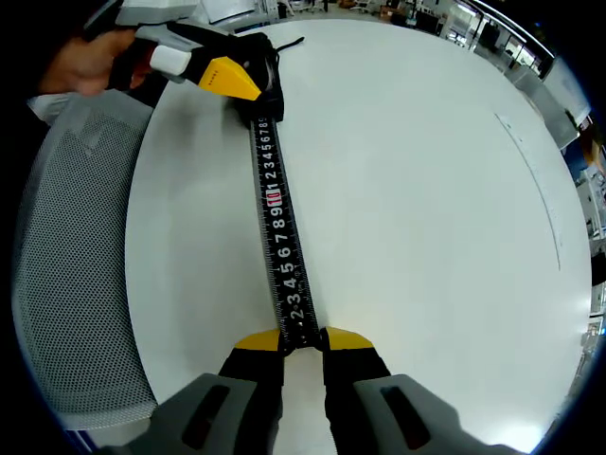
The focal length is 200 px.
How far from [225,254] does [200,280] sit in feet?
0.100

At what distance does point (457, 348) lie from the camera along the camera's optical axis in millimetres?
113

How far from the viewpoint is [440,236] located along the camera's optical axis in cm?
13.9

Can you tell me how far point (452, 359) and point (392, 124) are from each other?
231 millimetres

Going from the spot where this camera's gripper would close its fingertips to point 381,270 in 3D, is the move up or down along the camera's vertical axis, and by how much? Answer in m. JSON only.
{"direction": "up", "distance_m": 0.036}

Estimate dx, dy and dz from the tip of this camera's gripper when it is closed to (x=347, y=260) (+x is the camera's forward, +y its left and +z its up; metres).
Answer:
(0.013, -0.026, 0.044)

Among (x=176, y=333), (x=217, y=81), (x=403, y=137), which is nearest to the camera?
(x=217, y=81)

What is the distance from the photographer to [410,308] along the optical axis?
0.127 meters

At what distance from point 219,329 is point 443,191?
22.2 centimetres

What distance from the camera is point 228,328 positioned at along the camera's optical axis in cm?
13.0

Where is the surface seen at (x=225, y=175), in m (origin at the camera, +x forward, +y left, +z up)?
(0.162, 0.070, 0.052)

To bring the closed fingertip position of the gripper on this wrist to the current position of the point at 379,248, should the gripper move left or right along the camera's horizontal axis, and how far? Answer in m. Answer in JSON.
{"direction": "right", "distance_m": 0.050}

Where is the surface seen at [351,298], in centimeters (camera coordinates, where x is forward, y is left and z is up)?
(13.2, -3.2, -4.4)

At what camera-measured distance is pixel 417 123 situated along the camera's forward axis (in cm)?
17.0

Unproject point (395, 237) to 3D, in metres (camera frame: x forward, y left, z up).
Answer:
(0.141, -0.068, -0.002)

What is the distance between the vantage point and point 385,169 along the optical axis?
0.156 m

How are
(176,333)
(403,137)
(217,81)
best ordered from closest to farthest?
(217,81) < (176,333) < (403,137)

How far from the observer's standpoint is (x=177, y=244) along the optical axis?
5.84 inches

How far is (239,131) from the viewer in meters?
0.175

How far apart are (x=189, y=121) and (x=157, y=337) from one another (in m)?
0.241

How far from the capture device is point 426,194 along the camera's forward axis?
148mm

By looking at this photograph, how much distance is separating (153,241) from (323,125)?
19.6 centimetres

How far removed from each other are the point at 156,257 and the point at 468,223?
289 millimetres

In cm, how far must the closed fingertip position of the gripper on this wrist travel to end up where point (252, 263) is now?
6.1

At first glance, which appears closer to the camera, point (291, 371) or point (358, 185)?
point (291, 371)
